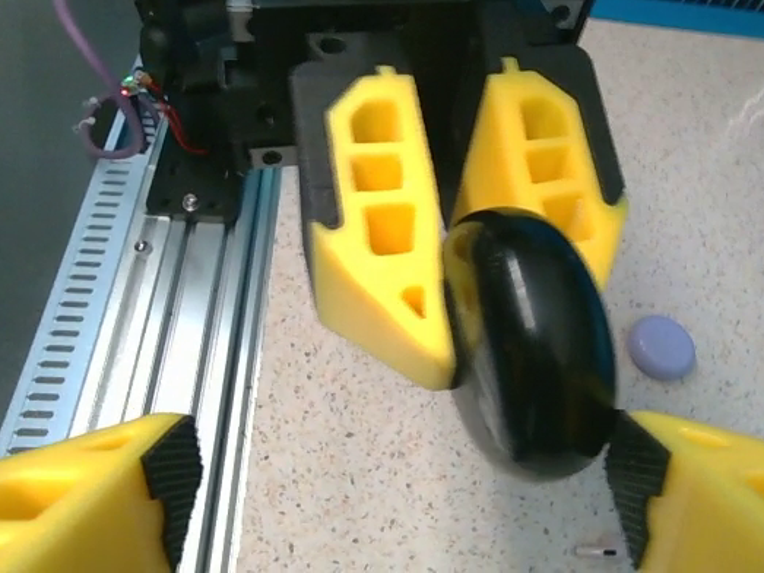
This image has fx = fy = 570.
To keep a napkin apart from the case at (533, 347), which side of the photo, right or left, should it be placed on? left
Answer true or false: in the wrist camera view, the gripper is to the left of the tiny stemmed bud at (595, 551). true
